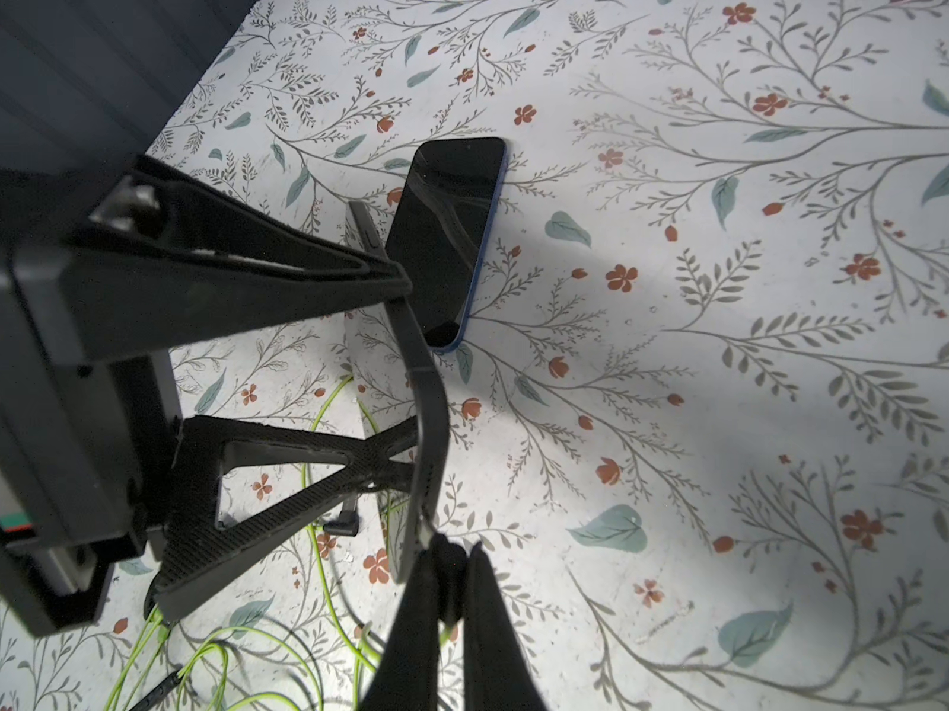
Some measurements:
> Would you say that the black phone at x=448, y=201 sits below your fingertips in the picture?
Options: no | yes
no
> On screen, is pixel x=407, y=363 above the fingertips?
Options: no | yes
yes
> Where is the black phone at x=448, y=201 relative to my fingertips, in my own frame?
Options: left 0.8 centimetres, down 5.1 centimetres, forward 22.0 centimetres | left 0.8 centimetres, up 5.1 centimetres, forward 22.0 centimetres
left 0.8 centimetres, up 5.1 centimetres, forward 22.0 centimetres
